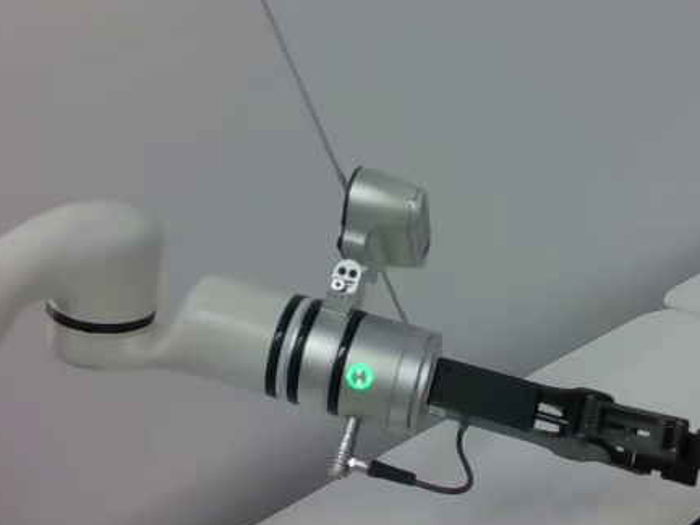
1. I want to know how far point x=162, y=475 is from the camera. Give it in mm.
833 mm
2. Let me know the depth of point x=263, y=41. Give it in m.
0.804 m
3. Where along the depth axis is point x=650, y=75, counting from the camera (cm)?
89.2 cm
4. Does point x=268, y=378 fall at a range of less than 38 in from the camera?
yes
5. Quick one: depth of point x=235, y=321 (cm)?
55.1 cm
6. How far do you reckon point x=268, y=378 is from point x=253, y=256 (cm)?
29.3 cm
